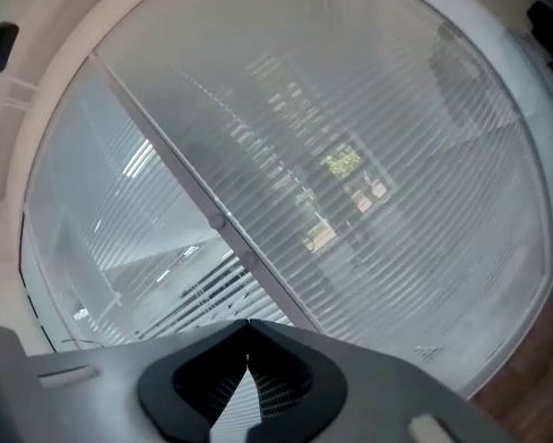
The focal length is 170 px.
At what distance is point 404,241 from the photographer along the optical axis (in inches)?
10.86

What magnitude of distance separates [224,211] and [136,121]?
1.047 ft

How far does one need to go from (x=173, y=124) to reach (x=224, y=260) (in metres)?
0.30

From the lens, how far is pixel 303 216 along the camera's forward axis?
28.7 centimetres

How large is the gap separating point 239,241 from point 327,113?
0.27 metres

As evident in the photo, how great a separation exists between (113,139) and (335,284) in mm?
627

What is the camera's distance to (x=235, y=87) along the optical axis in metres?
0.28

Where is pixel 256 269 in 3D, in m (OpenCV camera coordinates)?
(-0.034, 0.082, 0.285)

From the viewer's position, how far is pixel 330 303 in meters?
0.29

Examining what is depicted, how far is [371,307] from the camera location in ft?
0.93

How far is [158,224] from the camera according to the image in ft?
1.03

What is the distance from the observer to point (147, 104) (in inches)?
11.67

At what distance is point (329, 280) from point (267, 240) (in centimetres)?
13.1

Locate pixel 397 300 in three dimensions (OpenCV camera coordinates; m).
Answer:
(0.240, 0.144, 0.281)

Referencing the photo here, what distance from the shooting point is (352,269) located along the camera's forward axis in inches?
11.22

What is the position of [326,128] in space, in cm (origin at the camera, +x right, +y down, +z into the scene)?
(8.7, -15.8, 27.7)

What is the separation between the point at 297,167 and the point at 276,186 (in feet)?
0.16

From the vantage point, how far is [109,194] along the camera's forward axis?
31.9 cm
